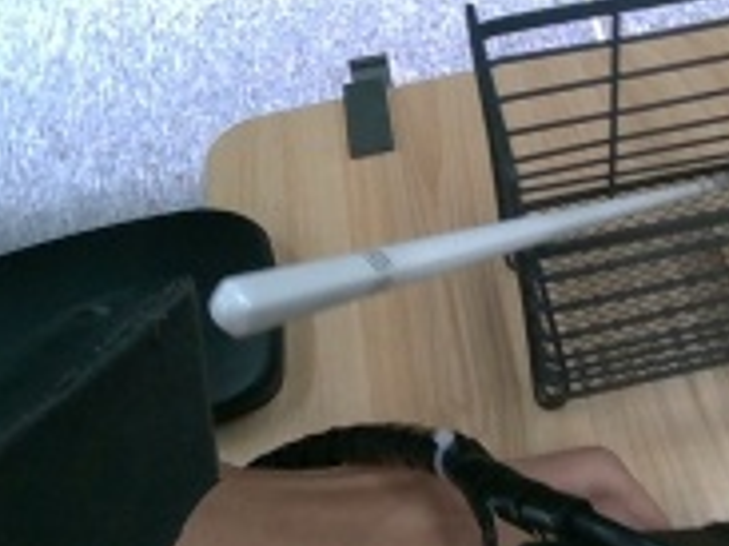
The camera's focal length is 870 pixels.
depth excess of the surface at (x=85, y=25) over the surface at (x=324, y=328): 3.8 feet
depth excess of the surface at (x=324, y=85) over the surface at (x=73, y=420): 4.1 feet
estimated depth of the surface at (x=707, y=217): 0.7 feet
